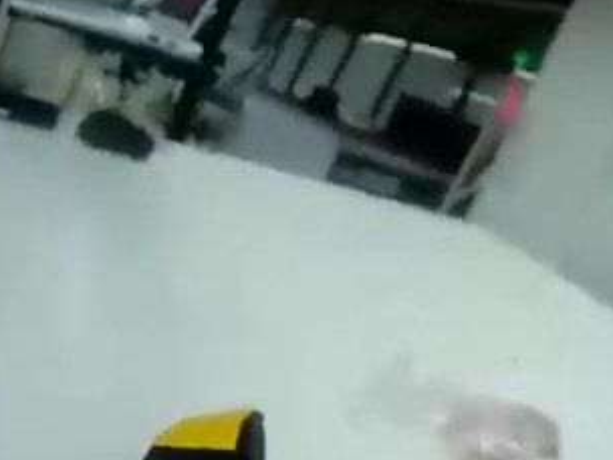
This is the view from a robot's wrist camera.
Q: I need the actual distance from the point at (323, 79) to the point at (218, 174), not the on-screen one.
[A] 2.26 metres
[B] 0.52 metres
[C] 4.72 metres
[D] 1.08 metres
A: [C] 4.72 metres
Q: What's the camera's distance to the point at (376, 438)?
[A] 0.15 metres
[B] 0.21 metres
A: [B] 0.21 metres
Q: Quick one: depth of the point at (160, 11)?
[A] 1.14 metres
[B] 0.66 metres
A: [B] 0.66 metres
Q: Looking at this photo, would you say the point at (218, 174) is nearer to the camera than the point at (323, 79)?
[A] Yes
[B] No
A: [A] Yes
